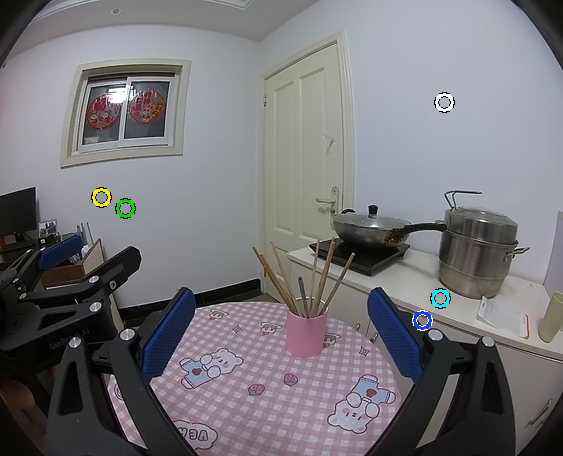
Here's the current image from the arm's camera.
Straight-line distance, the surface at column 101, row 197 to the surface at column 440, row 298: 182.6 centimeters.
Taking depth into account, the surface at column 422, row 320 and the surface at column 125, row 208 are 168.0 centimeters apart.
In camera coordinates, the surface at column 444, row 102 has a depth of 57.2 centimeters.
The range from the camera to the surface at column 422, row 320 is 40.7 centimeters.
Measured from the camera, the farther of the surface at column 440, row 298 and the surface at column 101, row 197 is the surface at column 101, row 197.
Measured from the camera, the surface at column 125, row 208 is 123.4 centimeters away.
